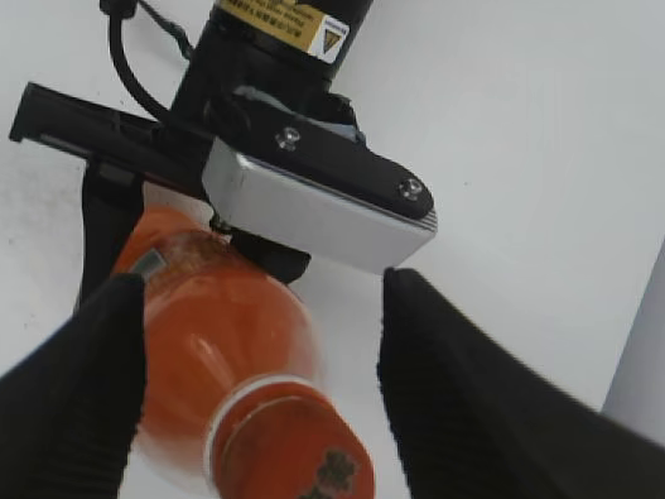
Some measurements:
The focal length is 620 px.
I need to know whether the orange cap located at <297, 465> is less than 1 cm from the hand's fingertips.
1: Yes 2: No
2
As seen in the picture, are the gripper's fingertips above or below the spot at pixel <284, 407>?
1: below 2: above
2
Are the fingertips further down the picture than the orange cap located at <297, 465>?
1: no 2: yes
1
